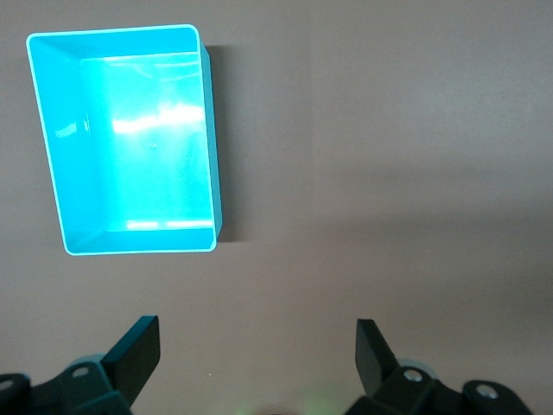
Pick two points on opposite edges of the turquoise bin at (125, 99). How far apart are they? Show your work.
Actual size ≈ 32.3 cm
Edge pixels: (116, 29), (134, 253)
Apparent size = sqrt((134 - 116)^2 + (253 - 29)^2) = 225 px
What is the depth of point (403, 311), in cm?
63.5
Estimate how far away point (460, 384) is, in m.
0.665
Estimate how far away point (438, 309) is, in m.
0.632
